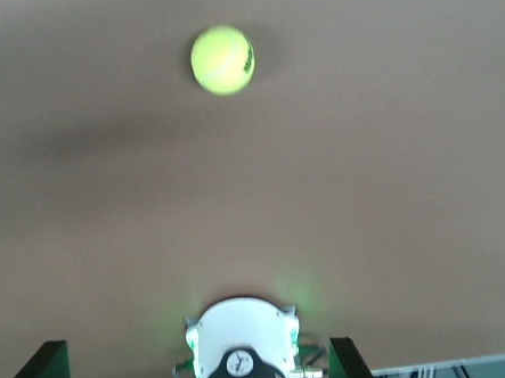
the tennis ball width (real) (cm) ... 6
